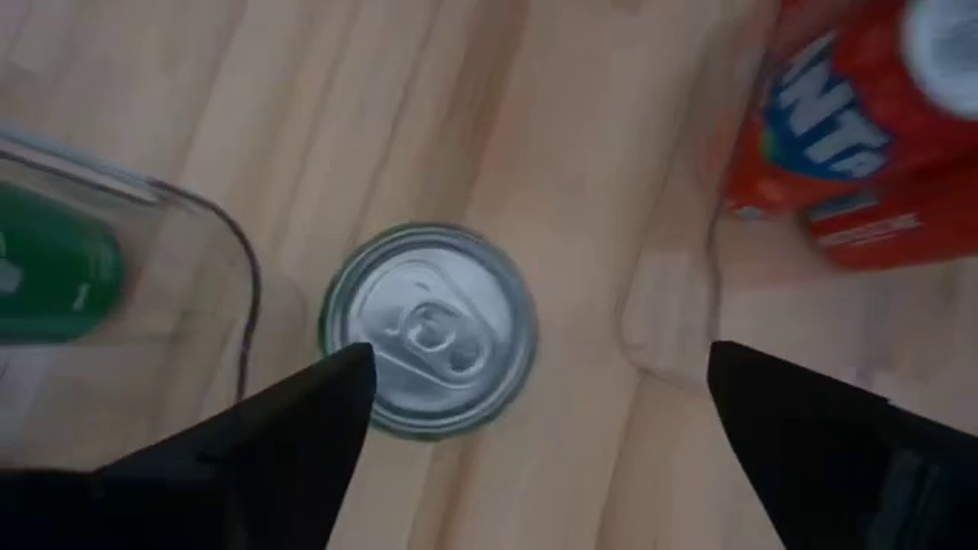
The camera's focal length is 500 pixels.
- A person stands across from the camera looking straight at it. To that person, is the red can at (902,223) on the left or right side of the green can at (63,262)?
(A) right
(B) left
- (B) left
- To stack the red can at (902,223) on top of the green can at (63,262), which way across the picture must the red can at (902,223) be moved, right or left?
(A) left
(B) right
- (A) left
